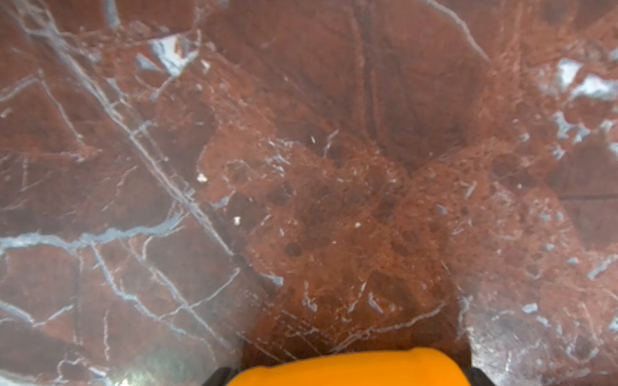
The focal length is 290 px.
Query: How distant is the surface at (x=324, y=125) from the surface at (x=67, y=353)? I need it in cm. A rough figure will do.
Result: About 12 centimetres
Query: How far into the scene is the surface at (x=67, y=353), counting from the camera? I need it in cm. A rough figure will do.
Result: About 11 centimetres
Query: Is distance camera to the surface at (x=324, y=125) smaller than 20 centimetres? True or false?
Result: True
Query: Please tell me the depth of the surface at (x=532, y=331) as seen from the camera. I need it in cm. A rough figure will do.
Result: About 8 centimetres
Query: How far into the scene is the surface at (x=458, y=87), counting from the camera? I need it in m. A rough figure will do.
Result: About 0.08 metres
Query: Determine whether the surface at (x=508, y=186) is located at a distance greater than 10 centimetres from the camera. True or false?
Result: False
